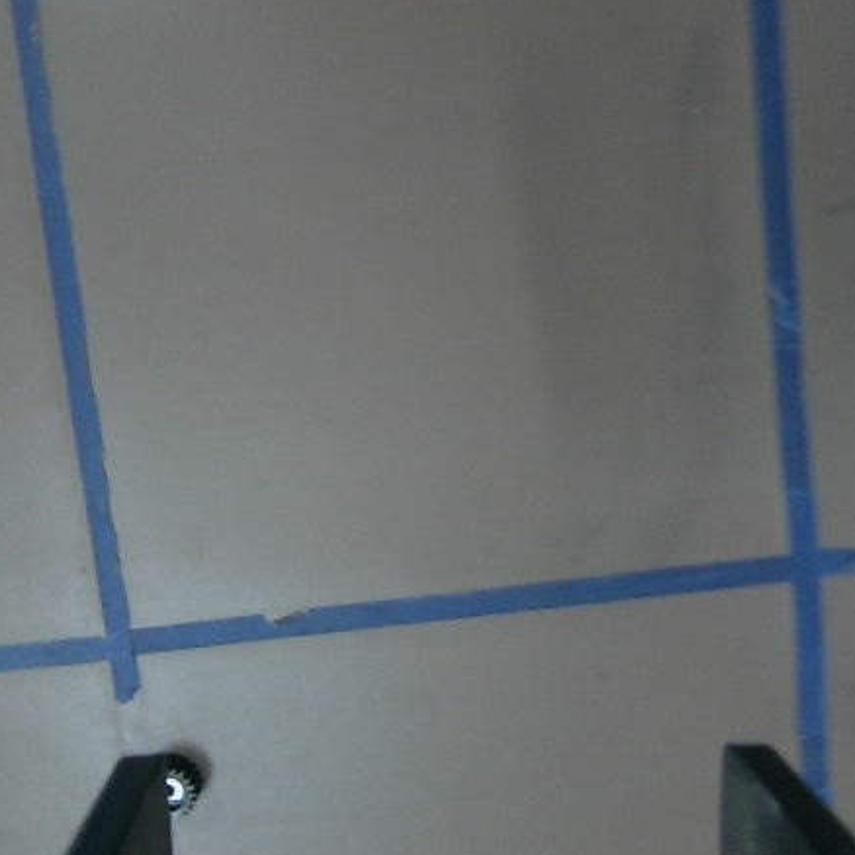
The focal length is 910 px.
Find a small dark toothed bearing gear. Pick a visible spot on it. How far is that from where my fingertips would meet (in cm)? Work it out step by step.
Where the fingertips would meet: pixel (438, 771), depth: about 16.0 cm
Small dark toothed bearing gear: pixel (182, 775), depth: about 37.6 cm
Ahead = object depth - fingertip depth = 37.6 - 16.0 = 21.6 cm
Right of the fingertips: about -9.0 cm
Down from the fingertips: about 7.9 cm
Total distance = sqrt(ahead^2 + right^2 + down^2) = sqrt(21.6^2 + (-9.0)^2 + 7.9^2) = 24.7 cm
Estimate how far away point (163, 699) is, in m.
0.375
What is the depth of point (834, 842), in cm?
11.4
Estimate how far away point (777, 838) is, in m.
0.124
